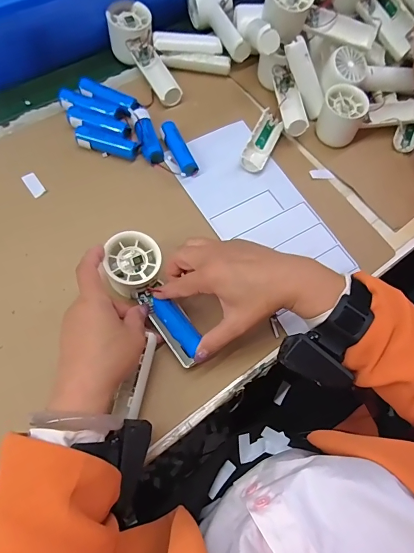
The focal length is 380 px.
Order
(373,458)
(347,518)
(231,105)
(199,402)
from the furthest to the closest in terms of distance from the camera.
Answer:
(231,105), (199,402), (373,458), (347,518)

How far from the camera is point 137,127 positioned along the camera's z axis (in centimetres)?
52.1

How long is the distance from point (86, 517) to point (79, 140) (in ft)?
1.375

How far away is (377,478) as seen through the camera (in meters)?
0.227

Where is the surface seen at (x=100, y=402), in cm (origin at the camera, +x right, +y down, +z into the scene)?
(-8.3, 10.2, 30.0)

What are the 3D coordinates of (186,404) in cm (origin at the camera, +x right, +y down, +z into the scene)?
(-2.0, 13.5, 38.4)

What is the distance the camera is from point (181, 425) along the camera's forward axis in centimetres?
37.7

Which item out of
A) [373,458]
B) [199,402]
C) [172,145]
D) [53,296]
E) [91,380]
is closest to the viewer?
[373,458]

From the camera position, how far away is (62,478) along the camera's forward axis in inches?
10.29

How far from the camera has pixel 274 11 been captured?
514 mm

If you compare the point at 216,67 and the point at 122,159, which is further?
the point at 216,67

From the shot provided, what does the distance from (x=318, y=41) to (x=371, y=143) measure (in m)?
0.163

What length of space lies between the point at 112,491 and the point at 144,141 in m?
0.398

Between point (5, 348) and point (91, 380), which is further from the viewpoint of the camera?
point (5, 348)

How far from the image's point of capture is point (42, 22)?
554 millimetres

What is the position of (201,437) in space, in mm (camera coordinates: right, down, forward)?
(-13, 463, 1039)

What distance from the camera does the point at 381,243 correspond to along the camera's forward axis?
18.97 inches

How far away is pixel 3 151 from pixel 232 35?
341 millimetres

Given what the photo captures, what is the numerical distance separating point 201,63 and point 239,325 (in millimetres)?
409

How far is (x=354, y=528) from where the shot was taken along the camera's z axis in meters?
0.217

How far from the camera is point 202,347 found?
0.367 m

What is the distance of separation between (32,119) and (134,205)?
0.562ft

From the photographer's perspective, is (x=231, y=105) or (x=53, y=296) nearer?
(x=53, y=296)
